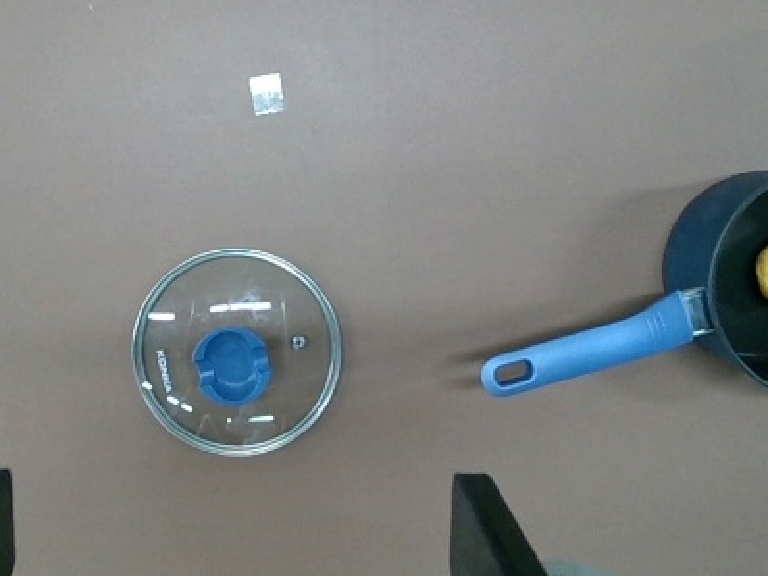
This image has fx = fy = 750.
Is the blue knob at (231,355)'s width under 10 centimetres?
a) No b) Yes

b

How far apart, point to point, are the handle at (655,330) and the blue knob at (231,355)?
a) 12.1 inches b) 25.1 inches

a

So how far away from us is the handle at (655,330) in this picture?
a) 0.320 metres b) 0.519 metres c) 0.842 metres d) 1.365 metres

b

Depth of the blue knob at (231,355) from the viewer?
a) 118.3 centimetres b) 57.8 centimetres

b

